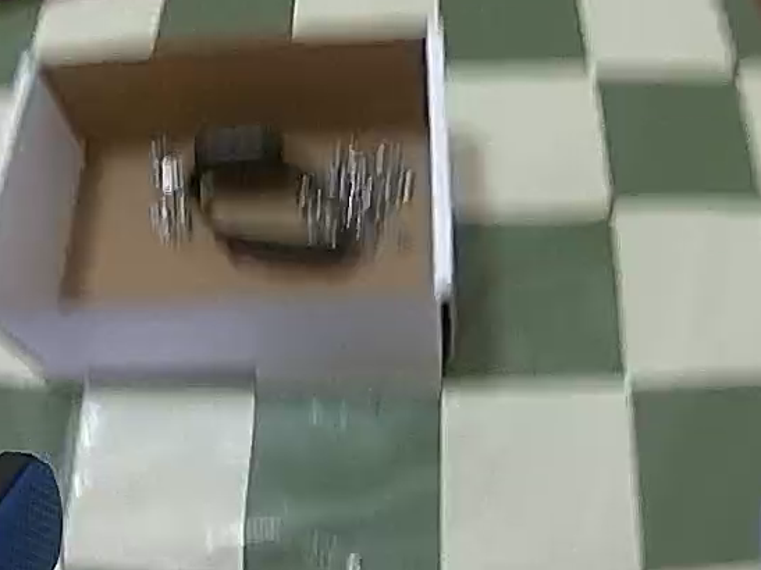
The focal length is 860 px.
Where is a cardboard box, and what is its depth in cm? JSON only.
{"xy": [79, 280], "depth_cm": 36.9}
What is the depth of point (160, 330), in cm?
30.1
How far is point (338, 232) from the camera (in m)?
0.37
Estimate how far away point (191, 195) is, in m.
0.37
